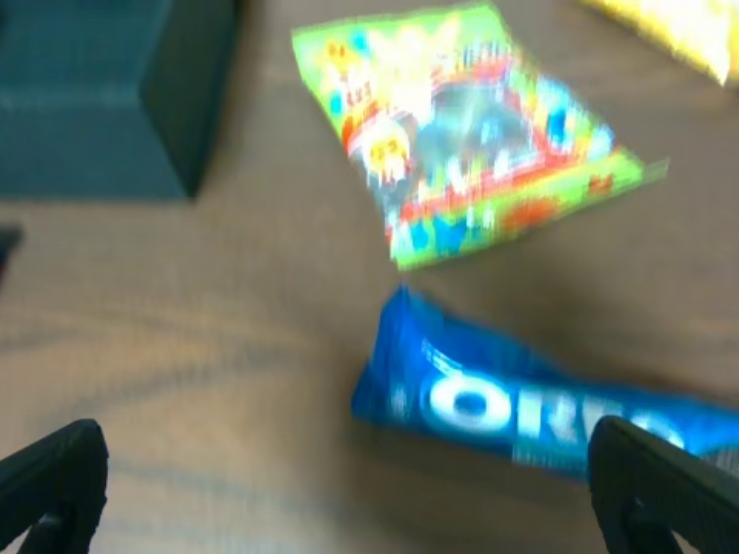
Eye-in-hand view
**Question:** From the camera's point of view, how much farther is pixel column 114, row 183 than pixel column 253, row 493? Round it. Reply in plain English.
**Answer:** Pixel column 114, row 183 sits 2 inches further back.

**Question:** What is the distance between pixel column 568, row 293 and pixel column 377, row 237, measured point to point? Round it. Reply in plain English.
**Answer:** 4 inches or so.

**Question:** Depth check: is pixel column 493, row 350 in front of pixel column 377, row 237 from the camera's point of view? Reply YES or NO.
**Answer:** YES

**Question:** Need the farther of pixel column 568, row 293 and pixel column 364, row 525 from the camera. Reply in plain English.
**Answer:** Pixel column 568, row 293 sits farther back.

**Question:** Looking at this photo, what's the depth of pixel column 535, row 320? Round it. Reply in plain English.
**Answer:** It's roughly 10 inches from the lens.

